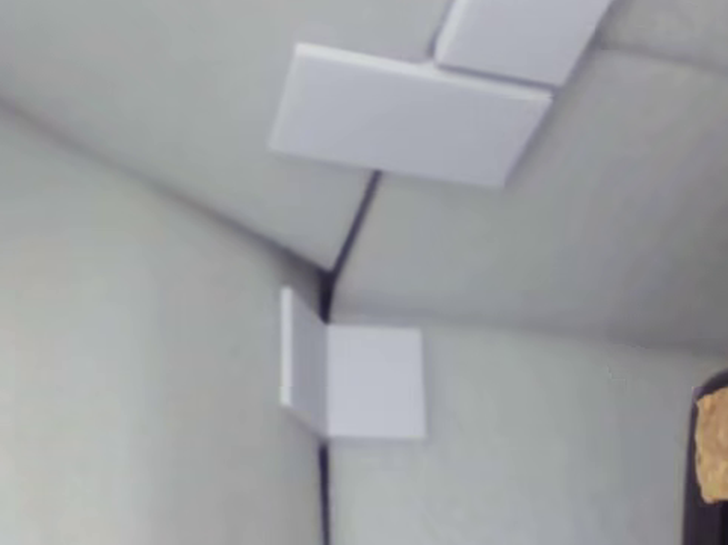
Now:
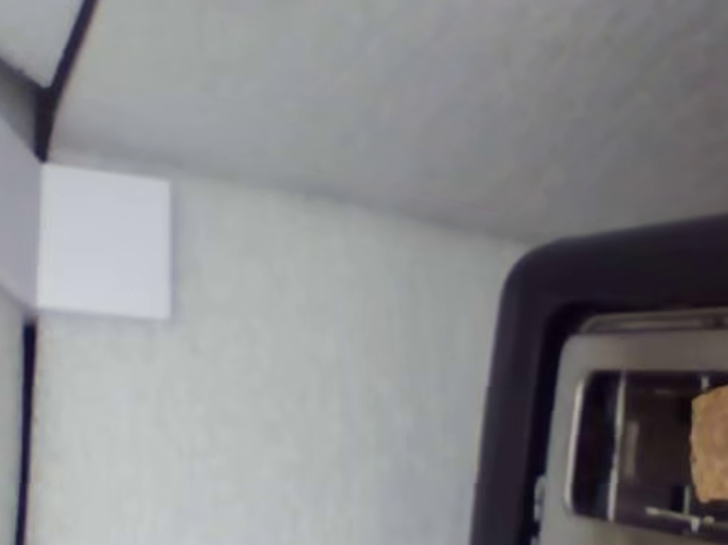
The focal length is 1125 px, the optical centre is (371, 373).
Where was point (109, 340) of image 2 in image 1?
[382, 458]
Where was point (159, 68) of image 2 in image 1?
[412, 254]
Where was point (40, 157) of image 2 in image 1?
[324, 321]
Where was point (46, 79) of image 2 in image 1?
[329, 266]
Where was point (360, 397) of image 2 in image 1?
[582, 496]
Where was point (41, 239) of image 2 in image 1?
[329, 385]
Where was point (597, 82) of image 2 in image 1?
out of view
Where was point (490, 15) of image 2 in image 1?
[667, 195]
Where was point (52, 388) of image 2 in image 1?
[342, 499]
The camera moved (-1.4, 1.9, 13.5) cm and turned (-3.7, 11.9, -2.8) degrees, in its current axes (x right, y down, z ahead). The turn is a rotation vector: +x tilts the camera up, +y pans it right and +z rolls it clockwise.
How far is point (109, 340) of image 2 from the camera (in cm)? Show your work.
Same point in image 1: (382, 458)
Lens distortion: small
Without the rotation = (382, 458) rotated by (3.7, -11.9, 2.8) degrees = (143, 381)
Parallax in y = 381 - 340 = 41 px
Pixels from centre = 381 - 373 = 8 px
Depth = (focal length * move down - pixels from centre * move ahead) / parallax = (1125 * 1.9 - 8 * 13.5) / 41 = (2137.5 - 108) / 41 = 2029.5 / 41 = 49.5 cm
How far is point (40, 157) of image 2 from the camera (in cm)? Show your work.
Same point in image 1: (324, 321)
Lens distortion: small
Without the rotation = (324, 321) rotated by (3.7, -11.9, 2.8) degrees = (88, 237)
Parallax in y = 237 - 157 = 80 px
Pixels from centre = 237 - 373 = -136 px
Depth = (focal length * move down - pixels from centre * move ahead) / parallax = (1125 * 1.9 - (-136) * 13.5) / 80 = (2137.5 - (-1836)) / 80 = 3973.5 / 80 = 49.7 cm
